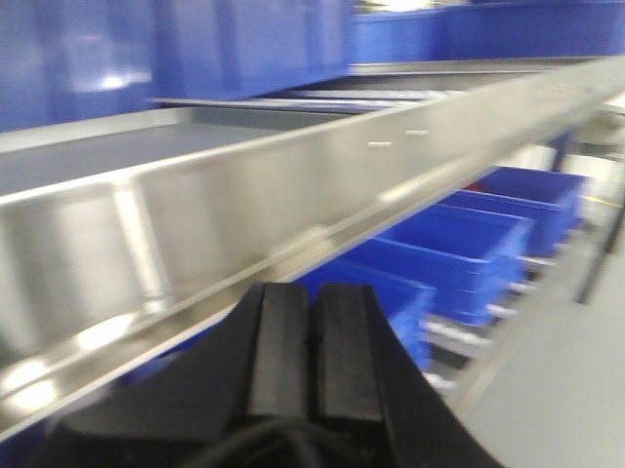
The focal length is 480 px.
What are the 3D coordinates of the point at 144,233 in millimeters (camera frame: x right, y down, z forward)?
(-66, 9, 205)

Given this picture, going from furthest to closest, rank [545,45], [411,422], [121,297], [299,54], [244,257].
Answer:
[545,45] → [299,54] → [244,257] → [121,297] → [411,422]

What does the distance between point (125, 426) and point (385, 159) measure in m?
0.331

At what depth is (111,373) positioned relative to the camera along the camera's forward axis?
20.8 centimetres

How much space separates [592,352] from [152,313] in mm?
1645

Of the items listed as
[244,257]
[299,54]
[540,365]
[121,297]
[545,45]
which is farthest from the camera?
[540,365]

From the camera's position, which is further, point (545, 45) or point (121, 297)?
point (545, 45)

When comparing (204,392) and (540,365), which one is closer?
(204,392)

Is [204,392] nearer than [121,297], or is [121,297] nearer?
[204,392]

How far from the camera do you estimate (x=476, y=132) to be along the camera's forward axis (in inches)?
19.64

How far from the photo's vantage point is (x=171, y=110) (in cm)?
55.2

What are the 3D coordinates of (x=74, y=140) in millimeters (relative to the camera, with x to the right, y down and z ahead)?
(-203, -66, 440)

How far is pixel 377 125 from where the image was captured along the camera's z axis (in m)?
0.350

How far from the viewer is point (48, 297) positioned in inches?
6.98

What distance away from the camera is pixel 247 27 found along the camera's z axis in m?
0.660

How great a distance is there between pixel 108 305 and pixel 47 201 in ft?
0.165

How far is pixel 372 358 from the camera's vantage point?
8.6 cm

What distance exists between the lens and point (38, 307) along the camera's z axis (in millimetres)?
176

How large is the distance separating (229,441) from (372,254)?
3.312 ft

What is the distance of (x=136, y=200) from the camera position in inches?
7.84

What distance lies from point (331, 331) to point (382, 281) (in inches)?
31.72

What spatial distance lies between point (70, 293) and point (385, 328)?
0.437 feet

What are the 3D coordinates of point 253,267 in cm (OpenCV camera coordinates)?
(-2.5, 3.0, 26.8)
